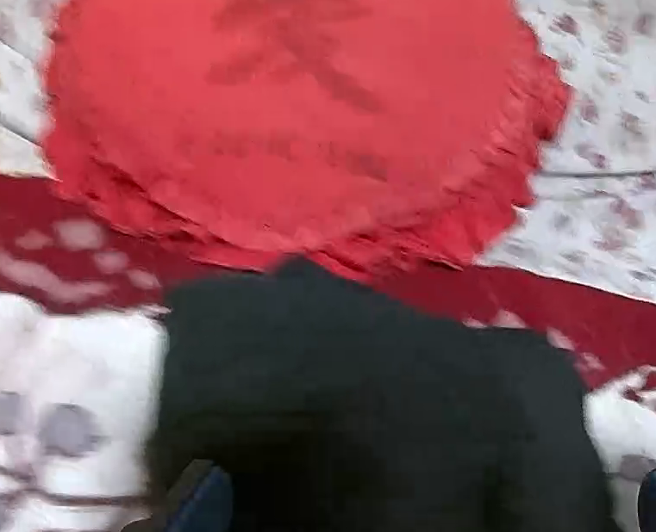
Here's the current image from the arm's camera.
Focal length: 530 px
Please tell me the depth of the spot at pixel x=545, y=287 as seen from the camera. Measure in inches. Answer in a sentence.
The distance from the camera to the spot at pixel x=545, y=287 is 14 inches.
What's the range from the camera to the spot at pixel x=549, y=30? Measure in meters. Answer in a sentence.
In camera coordinates, the spot at pixel x=549, y=30 has a depth of 0.50 meters.
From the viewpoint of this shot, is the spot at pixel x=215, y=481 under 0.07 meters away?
No.
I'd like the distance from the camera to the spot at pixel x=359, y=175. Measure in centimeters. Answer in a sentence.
In camera coordinates, the spot at pixel x=359, y=175 has a depth of 33 centimeters.
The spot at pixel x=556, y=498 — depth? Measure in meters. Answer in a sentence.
Seen from the camera, the spot at pixel x=556, y=498 lies at a depth of 0.17 meters.
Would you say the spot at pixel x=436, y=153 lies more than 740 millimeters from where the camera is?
No.
